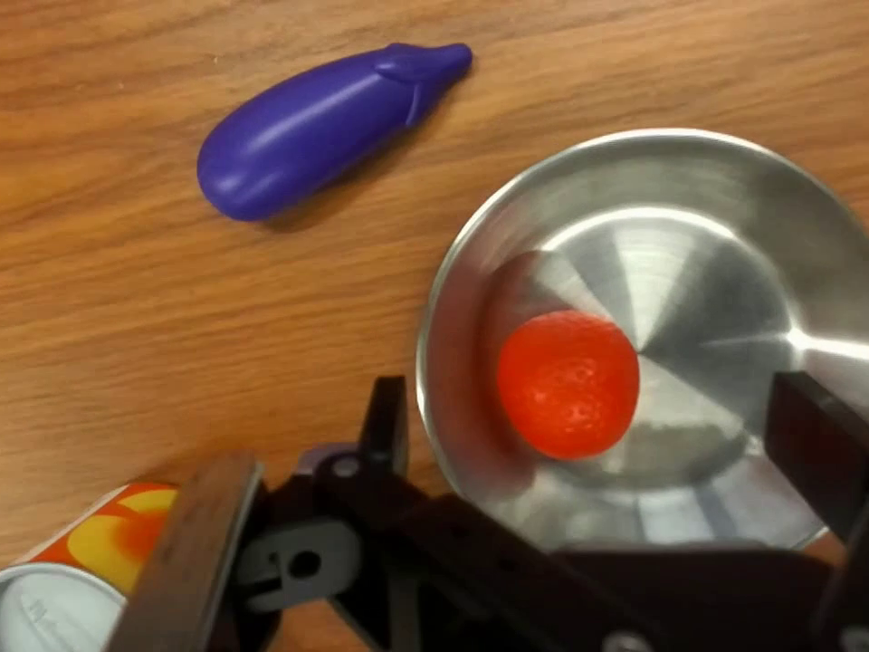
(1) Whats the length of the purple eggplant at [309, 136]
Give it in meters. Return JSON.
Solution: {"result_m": 0.090}
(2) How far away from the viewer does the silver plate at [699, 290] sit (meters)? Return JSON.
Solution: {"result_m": 0.217}
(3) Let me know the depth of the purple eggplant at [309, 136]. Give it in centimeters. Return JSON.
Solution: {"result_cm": 19.4}
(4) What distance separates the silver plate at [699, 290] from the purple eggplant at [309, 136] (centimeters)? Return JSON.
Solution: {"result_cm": 13.1}
